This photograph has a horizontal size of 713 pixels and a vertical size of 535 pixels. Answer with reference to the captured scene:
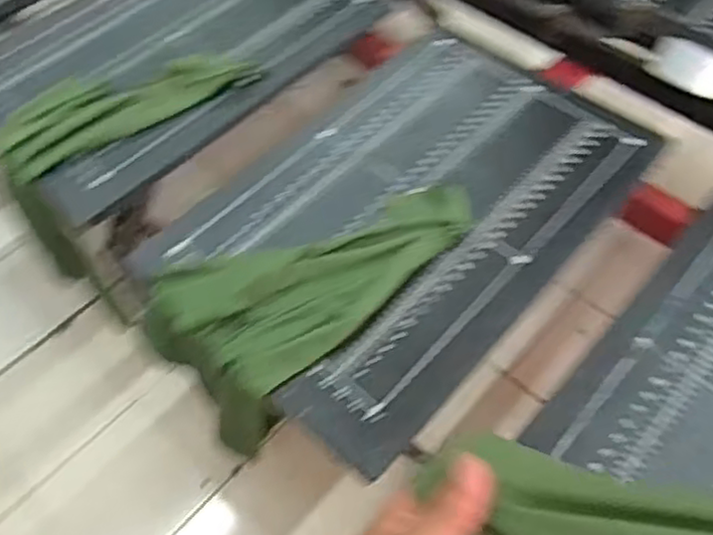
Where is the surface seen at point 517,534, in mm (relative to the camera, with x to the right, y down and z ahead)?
(73, 121, 314)

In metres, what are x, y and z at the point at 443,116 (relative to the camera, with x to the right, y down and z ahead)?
(0.119, -0.207, 0.956)

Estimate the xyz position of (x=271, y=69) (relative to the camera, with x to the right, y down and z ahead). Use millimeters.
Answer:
(-130, -306, 1082)

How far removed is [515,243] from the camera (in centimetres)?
85.4

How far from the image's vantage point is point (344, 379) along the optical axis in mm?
748

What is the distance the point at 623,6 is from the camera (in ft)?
3.68

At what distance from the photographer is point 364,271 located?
0.80 meters

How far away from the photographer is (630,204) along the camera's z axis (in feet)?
3.10

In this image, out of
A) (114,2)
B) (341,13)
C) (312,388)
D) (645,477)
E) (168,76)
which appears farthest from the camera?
(114,2)

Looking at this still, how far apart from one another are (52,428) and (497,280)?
132.4 cm

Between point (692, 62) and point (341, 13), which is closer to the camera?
point (692, 62)

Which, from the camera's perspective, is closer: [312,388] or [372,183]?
[312,388]

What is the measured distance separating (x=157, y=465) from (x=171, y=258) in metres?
0.95

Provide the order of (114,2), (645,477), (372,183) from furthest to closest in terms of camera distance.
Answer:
(114,2), (372,183), (645,477)

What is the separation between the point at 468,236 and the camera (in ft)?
2.78

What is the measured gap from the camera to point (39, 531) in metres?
1.60

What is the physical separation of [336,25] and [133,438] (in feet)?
3.53

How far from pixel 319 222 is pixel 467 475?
1.923 feet

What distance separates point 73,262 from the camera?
45.12 inches

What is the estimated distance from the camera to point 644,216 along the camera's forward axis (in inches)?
37.19

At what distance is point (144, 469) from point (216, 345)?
1001 millimetres

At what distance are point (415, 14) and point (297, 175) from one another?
45.4 cm
